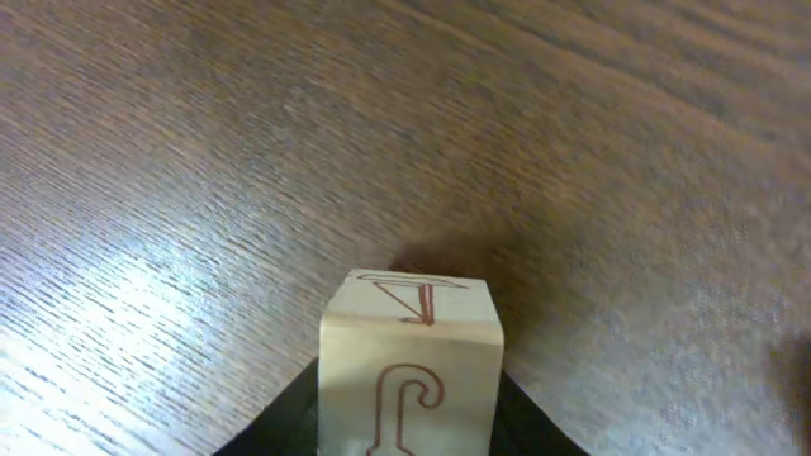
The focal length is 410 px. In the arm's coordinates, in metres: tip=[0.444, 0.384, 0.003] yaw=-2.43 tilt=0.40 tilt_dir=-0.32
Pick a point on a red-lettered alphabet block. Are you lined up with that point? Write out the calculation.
Red-lettered alphabet block: pixel (412, 342)
Going straight down, the gripper lands at: (401, 377)
Error right in the picture: about 0.009 m
Error up in the picture: about 0.019 m
Picture right, in the arm's axes = (cos(yaw), sin(yaw)) = (cos(-2.43), sin(-2.43)) = (-0.757, -0.653)
Picture up, in the arm's axes = (-sin(yaw), cos(yaw)) = (0.653, -0.757)
Move = error right * picture right + error up * picture up = 0.009 * (-0.757, -0.653) + 0.019 * (0.653, -0.757) = (0.006, -0.020) m
Goal = tip + move = (0.444, 0.384) + (0.006, -0.020) = (0.450, 0.364) m
Distance to move = sqrt(0.006^2 + (-0.020)^2) = 0.021 m
Lined up (within 0.02 m)? 0.021 >= 0.02, so no
